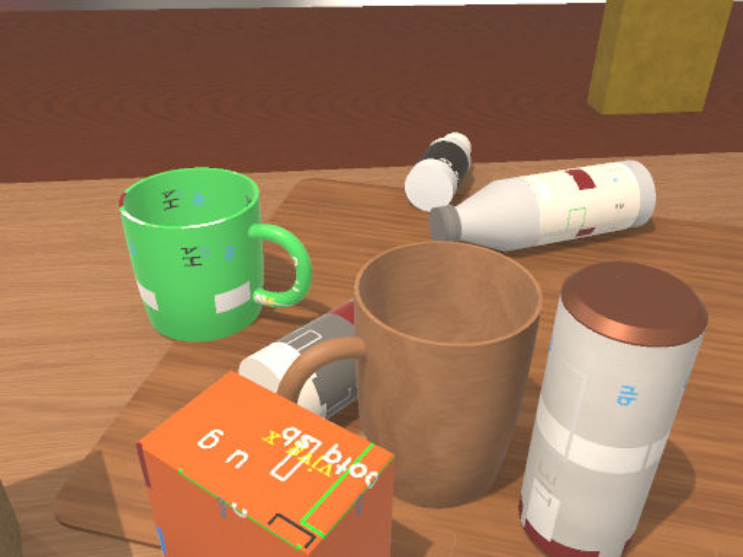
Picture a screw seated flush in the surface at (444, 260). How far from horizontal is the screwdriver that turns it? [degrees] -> approximately 0 degrees
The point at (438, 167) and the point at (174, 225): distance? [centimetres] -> approximately 22.5 centimetres
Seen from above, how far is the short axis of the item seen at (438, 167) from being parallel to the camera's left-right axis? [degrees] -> approximately 19 degrees
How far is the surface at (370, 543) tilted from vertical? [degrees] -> approximately 0 degrees
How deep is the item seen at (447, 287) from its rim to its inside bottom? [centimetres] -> approximately 10.3 centimetres
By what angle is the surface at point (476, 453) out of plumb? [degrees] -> approximately 5 degrees
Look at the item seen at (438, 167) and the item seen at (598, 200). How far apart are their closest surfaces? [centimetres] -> approximately 3.5 centimetres
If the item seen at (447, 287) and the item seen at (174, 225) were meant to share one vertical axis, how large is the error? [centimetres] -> approximately 19.8 centimetres
